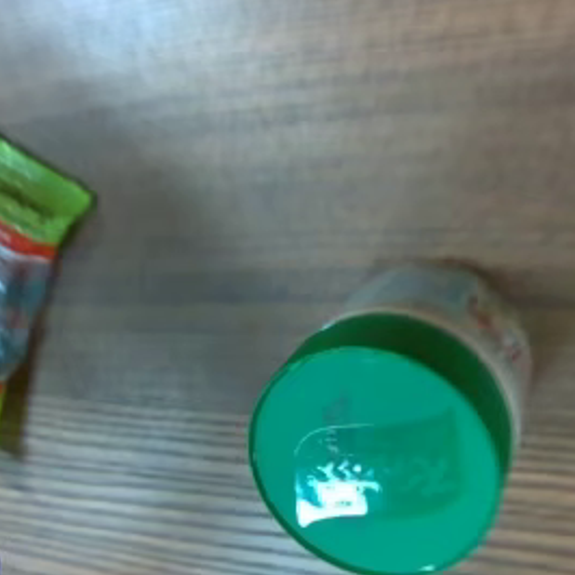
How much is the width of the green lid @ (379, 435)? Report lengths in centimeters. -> 6.1
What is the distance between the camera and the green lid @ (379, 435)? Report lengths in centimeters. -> 16.6
